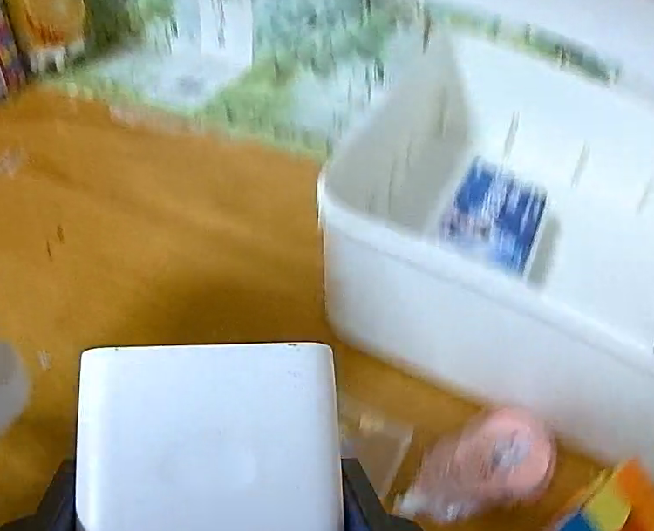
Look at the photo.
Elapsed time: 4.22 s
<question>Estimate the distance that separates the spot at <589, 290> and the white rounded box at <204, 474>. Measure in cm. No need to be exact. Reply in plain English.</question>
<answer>Between the spot at <589, 290> and the white rounded box at <204, 474>, the distance is 30 cm.</answer>
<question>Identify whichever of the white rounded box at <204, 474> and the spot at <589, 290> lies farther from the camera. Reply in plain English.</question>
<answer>Between the white rounded box at <204, 474> and the spot at <589, 290>, the object deeper in the scene is the spot at <589, 290>.</answer>
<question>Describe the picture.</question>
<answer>A gripper's white casing is seen over a wooden-looking surface, near a white bin with a small packet inside and a few small items beside it.</answer>
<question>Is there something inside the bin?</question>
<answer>Yes, there is a small blue and white packet inside the bin.</answer>
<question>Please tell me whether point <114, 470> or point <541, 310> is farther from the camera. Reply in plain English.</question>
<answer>Of point <114, 470> and point <541, 310>, the more remote from the camera is point <541, 310>.</answer>
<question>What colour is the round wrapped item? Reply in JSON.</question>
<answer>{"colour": "pink"}</answer>
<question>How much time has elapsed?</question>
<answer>The elapsed time is 4.22 s.</answer>
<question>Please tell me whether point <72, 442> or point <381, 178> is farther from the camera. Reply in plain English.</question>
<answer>Seen from the camera, of point <72, 442> and point <381, 178> the further one is point <381, 178>.</answer>
